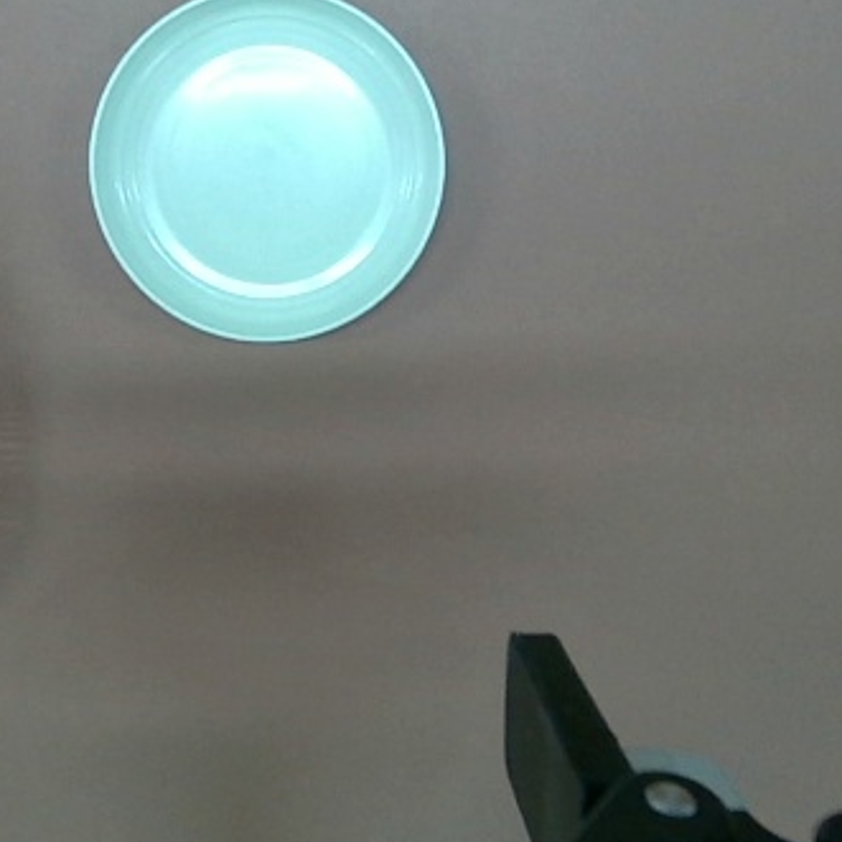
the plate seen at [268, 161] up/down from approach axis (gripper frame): up by 0.095 meters
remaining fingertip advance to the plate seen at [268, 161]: 0.409 meters
